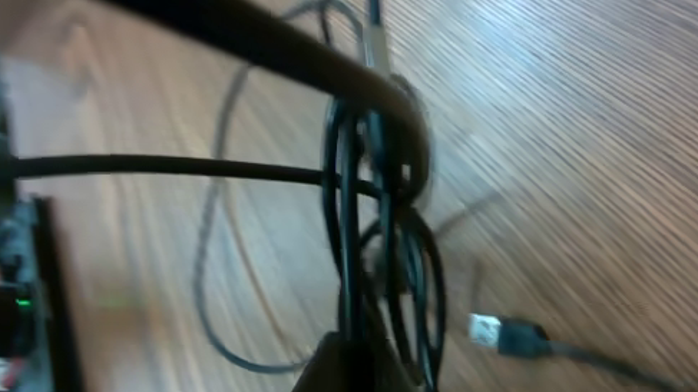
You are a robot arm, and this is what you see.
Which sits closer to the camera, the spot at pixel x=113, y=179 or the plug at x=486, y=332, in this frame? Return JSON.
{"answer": "plug at x=486, y=332"}
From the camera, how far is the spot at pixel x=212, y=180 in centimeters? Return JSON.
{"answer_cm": 34.6}
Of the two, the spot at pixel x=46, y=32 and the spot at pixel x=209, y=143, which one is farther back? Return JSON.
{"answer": "spot at pixel x=46, y=32"}
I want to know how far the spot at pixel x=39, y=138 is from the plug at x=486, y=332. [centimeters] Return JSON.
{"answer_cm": 59.8}
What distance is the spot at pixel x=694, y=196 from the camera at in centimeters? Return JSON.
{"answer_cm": 16.9}
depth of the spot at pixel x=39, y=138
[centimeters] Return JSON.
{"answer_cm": 58.0}
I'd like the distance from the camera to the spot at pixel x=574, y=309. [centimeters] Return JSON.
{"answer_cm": 18.5}
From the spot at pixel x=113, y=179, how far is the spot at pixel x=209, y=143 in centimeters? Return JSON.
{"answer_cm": 14.3}
